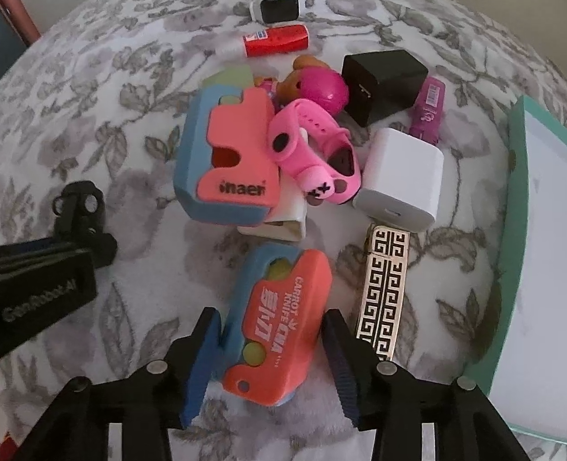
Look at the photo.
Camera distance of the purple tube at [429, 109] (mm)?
Approx. 160 mm.
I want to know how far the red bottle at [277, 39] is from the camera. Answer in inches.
Approx. 7 in.
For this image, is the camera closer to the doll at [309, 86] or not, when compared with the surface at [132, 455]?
No.
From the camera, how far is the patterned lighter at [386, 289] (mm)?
Approx. 118 mm.
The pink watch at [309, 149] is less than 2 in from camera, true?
No.
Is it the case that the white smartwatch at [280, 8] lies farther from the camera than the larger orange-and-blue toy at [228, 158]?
Yes.
